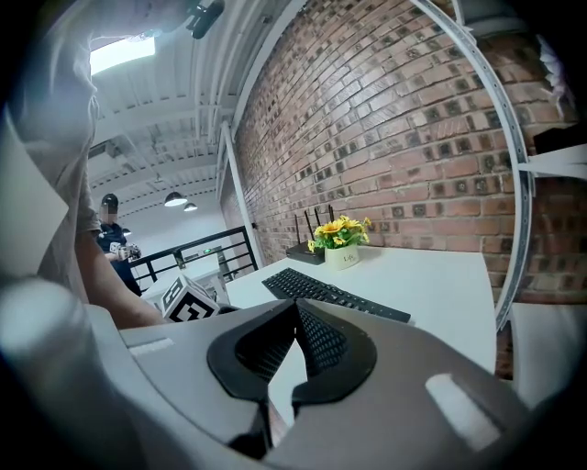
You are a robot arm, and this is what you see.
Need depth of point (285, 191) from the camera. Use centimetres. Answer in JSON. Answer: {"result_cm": 107.8}
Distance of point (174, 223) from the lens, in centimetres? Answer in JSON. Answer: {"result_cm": 385.8}
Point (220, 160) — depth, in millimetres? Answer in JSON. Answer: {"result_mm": 2628}
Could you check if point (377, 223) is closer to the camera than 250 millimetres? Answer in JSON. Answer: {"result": false}
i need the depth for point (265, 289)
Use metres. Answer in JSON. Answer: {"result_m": 0.469}
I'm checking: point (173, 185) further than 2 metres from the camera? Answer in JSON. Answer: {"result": true}
